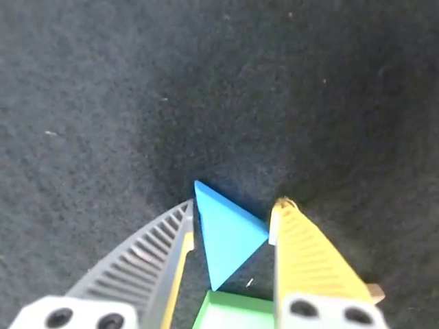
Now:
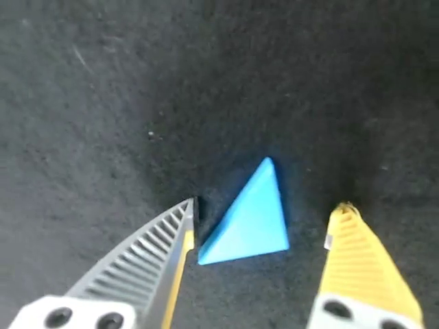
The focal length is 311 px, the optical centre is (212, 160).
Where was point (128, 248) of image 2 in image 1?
on the gripper
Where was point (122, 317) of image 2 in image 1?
on the gripper
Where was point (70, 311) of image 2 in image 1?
on the gripper
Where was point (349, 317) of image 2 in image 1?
on the gripper
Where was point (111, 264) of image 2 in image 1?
on the gripper
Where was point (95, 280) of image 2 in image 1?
on the gripper
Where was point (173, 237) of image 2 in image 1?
on the gripper
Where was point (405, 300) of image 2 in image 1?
on the gripper
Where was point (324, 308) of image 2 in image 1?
on the gripper
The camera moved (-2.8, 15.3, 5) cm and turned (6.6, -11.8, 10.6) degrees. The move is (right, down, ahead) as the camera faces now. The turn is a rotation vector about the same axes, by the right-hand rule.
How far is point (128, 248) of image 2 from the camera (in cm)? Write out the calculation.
Same point in image 1: it moves with the camera, so can't triangulate
Depth ≈ 9.7 cm
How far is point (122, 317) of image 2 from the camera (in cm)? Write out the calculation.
Same point in image 1: it moves with the camera, so can't triangulate
Depth ≈ 7.1 cm
